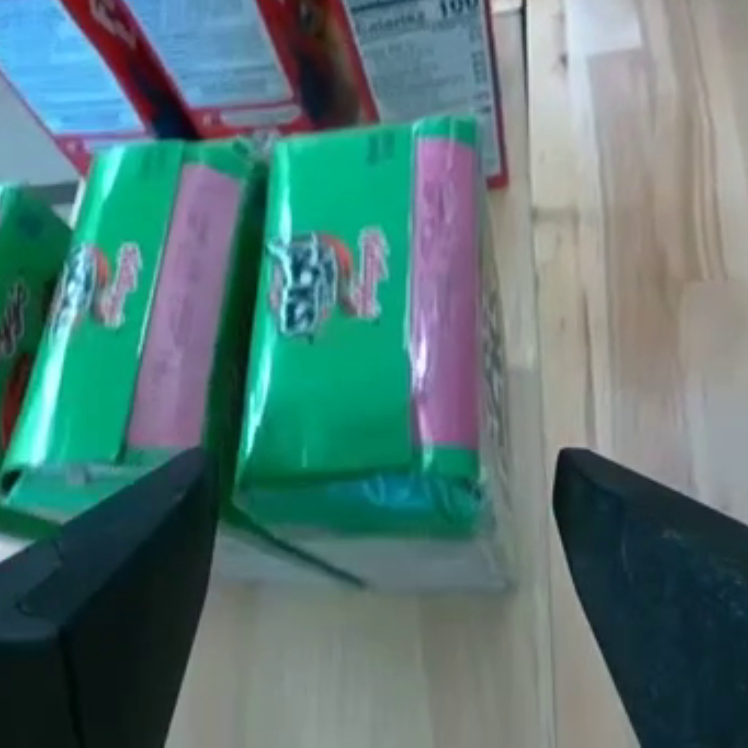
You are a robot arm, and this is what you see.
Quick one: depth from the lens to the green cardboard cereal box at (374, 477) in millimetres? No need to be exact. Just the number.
103
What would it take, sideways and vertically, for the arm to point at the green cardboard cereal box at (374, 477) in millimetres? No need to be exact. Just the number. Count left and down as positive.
[4, -4]
